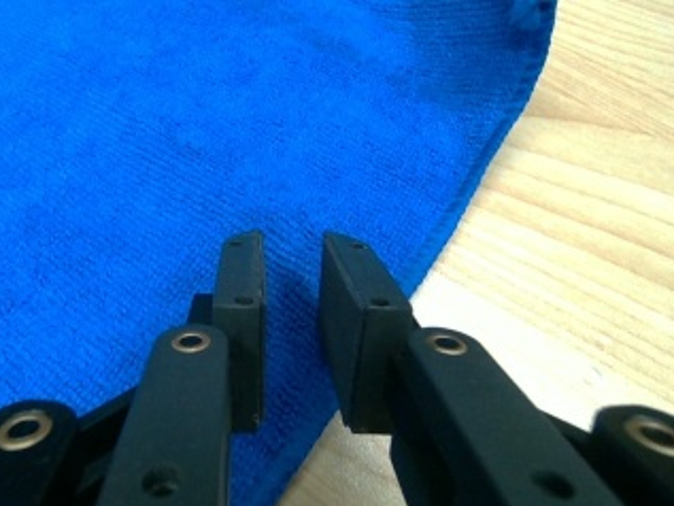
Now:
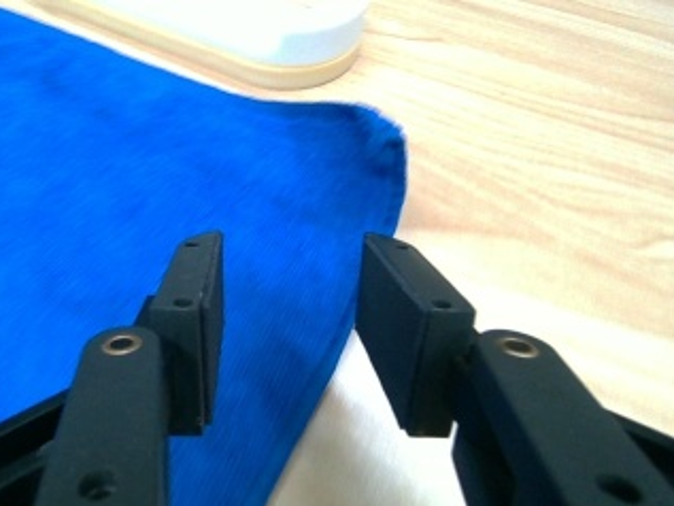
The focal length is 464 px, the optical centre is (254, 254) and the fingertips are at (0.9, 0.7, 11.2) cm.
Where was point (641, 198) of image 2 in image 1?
out of view
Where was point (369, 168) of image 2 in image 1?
[505, 39]
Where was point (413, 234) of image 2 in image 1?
[530, 122]
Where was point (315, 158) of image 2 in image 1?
[439, 36]
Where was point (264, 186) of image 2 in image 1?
[381, 63]
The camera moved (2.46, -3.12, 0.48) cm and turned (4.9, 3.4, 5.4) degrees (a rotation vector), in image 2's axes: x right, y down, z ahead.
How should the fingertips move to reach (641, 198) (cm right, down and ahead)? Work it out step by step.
Match in image 1: out of view, so can't triangulate
Depth by eye: about 16.1 cm
Right of the camera: about 13.6 cm
Down from the camera: about -2.0 cm
Offset = (right, down, depth) - fingertips = (13.6, -2.0, 16.1) - (0.9, 0.7, 11.2) = (12.7, -2.7, 4.9) cm
Would closing now pinch that exact spot? no
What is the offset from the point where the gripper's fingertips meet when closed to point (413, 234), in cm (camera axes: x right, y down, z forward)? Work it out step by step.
Match in image 1: (530, 122)
Lens distortion: small
With the camera's turn undone = (530, 122) rotated by (-4.9, -3.4, -5.4) degrees = (478, 145)
Disparity in y = 145 - 234 = -89 px
Pixels from centre = 145 - 254 = -109 px
Depth = (focal length * move down - pixels from centre * move ahead) / disparity = (464 * (-3.12) - (-109) * 0.48) / (-89) = (-1447.68 - (-52.32)) / (-89) = -1395.36 / (-89) = 15.7 cm
Right of the camera = (x - centre x) * depth / focal length = (413 - 254) * 15.7 / 464 = 5.4 cm
Down from the camera = (y - centre y) * depth / focal length = (234 - 254) * 15.7 / 464 = -0.7 cm
Offset = (right, down, depth) - fingertips = (5.4, -0.7, 15.7) - (0.9, 0.7, 11.2) = (4.5, -1.4, 4.5) cm
Would closing now pinch that exact spot? no
